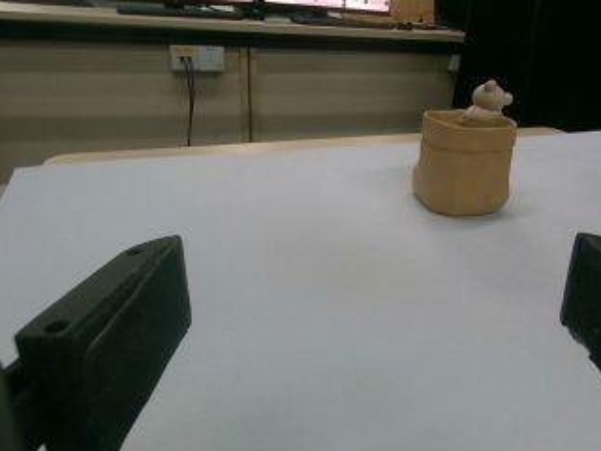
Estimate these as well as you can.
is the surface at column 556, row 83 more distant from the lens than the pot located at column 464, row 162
Yes.
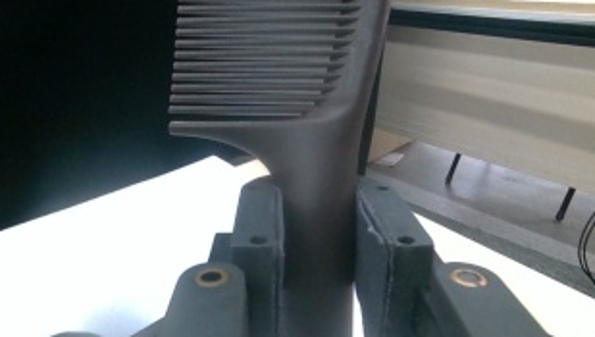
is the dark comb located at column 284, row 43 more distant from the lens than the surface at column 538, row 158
No.
